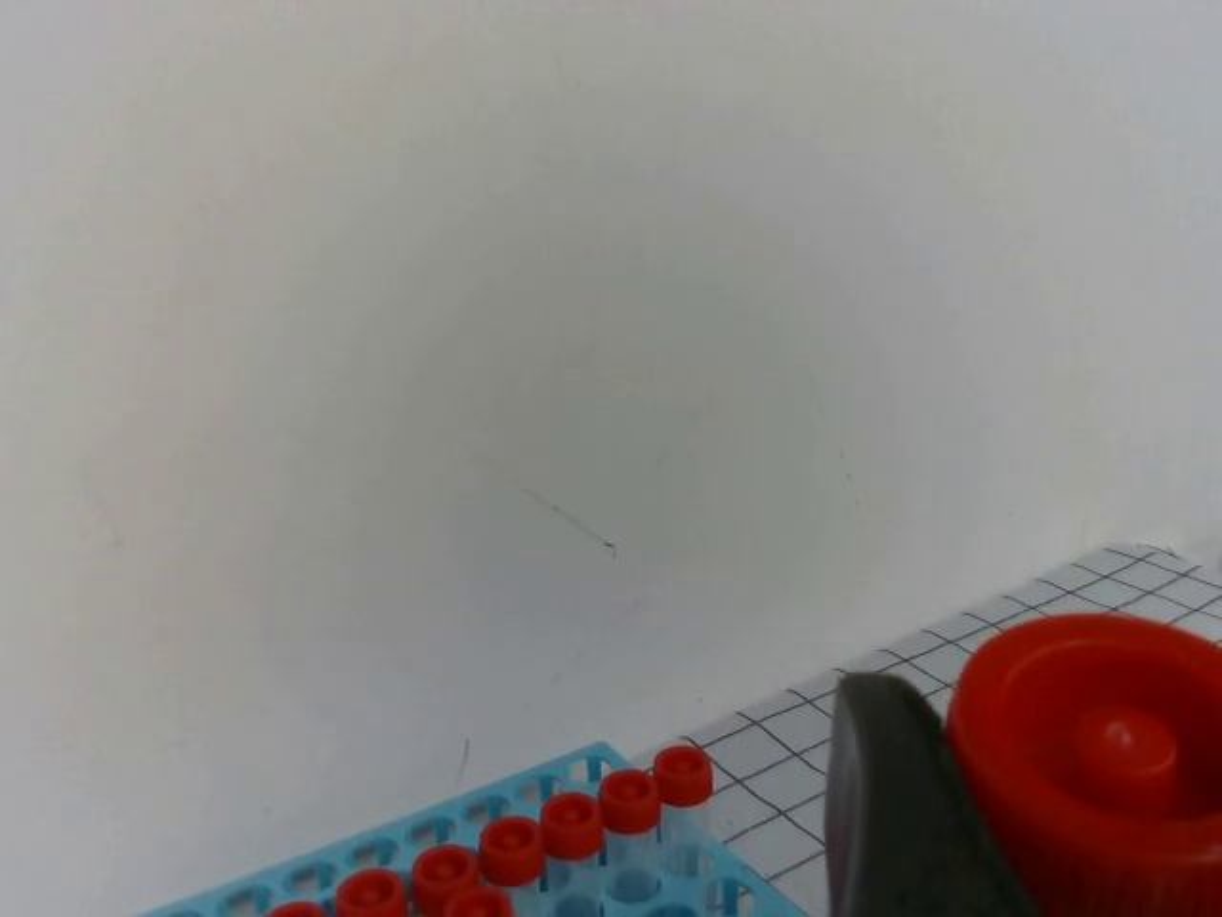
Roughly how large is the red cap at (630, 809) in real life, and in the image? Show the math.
Real span ≈ 3.0 cm
Opposite edges: (630, 770), (630, 833)
Apparent span = 833 − 770 = 63 px
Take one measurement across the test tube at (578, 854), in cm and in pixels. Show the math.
Real span ≈ 2.3 cm
Opposite edges: (547, 854), (598, 854)
Apparent span = 598 − 547 = 51 px
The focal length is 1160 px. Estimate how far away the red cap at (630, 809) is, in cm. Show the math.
Distance from the camera = focal length × real span / apparent span = 1160 × 3.0 / 63 = 55.2 cm
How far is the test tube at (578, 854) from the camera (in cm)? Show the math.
Distance from the camera = focal length × real span / apparent span = 1160 × 2.3 / 51 = 52.3 cm
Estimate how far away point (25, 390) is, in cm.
49.8
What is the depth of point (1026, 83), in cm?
76.4
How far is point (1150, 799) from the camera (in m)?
0.103
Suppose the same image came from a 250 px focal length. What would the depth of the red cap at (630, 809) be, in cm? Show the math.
Distance from the camera = focal length × real span / apparent span = 250 × 3.0 / 63 = 11.9 cm
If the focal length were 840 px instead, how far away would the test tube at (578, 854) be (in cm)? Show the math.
Distance from the camera = focal length × real span / apparent span = 840 × 2.3 / 51 = 37.9 cm
